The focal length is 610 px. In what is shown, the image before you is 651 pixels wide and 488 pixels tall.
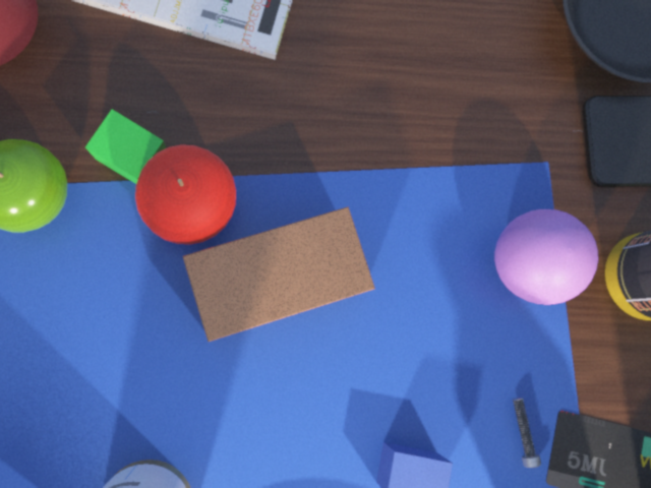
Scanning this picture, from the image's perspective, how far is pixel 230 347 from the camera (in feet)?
1.415

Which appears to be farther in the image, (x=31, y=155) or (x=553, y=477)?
(x=553, y=477)

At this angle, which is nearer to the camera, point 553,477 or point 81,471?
point 81,471

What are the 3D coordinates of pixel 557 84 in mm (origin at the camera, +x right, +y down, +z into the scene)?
(184, -126, 492)

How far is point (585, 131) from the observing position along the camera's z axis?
0.486m

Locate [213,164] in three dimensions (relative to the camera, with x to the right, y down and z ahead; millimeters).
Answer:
(-73, -52, 394)

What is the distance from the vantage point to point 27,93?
1.437ft

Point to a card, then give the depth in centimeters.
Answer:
[604, 454], 45.4 centimeters

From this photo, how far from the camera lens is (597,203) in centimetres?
48.2

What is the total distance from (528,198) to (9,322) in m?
0.391

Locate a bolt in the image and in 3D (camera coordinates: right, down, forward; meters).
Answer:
[526,435], at (0.143, 0.137, 0.441)

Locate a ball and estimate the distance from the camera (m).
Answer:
(546,256), 0.403 m

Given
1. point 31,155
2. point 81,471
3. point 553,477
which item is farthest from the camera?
point 553,477

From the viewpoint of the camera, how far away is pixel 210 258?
395 millimetres

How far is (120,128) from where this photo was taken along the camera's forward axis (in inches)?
16.21

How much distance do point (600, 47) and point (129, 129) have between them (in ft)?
1.221

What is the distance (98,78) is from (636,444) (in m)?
0.481

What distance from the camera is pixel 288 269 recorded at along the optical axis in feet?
1.315

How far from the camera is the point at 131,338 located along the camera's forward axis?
424 mm

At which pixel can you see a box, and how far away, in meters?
(278,273), 0.399 meters

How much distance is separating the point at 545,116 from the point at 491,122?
0.044 meters
